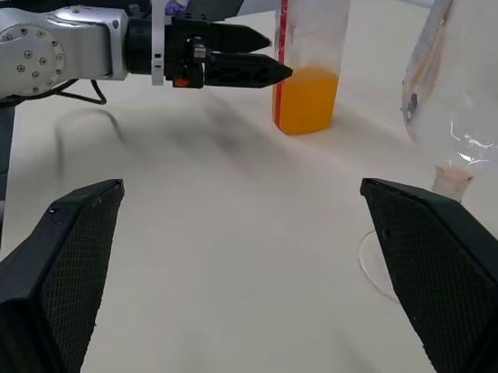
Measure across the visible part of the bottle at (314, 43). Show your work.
Physical size ≈ 5.5 cm
Edge pixels: (278, 40), (343, 47)
Size in the image = √((343 − 278)² + (47 − 40)²) = 65 px
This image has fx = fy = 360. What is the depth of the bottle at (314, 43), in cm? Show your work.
Distance from the camera = focal length × physical size / size in the image = 360 × 5.5 / 65 = 30.5 cm
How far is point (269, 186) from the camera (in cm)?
28.7
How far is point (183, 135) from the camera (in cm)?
36.0
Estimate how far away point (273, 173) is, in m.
0.300
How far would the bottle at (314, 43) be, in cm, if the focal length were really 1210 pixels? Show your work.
Distance from the camera = focal length × physical size / size in the image = 1210 × 5.5 / 65 = 102.4 cm
